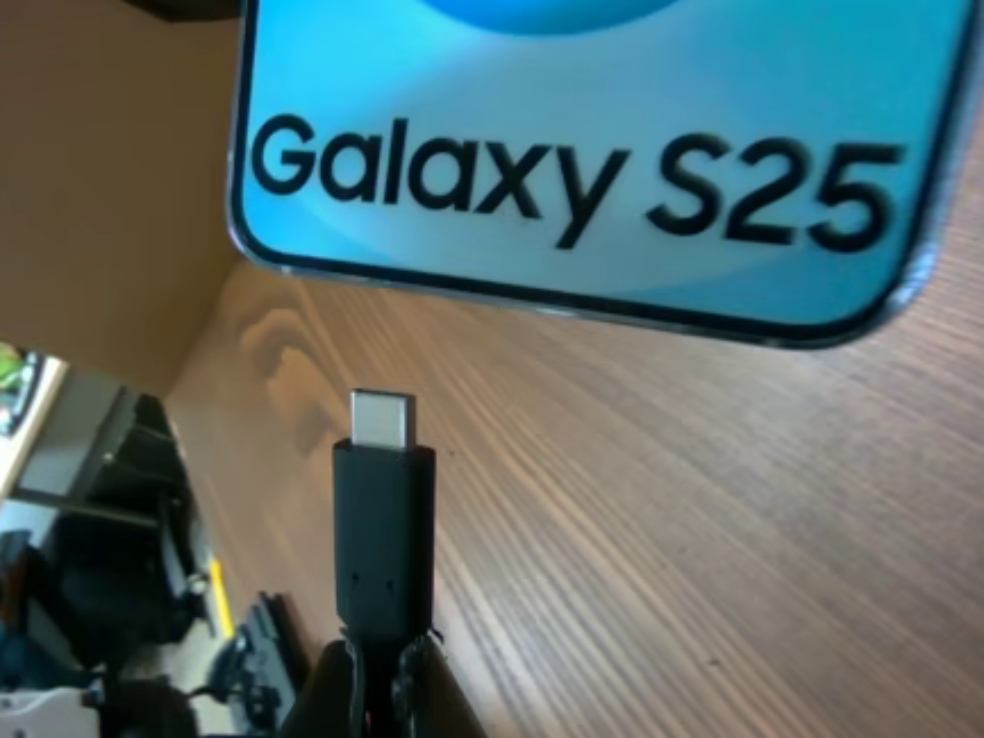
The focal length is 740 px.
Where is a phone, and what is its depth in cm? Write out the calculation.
Position in the image: (666, 164)
Edge pixels: (232, 172), (955, 172)
Span in the image = 955 - 232 = 723 px
Real span: about 6.9 cm
Depth = focal length * real span / span in the image = 740 * 6.9 / 723 = 7.1 cm
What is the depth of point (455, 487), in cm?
44.7
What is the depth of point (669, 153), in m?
0.065
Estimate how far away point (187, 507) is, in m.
2.388
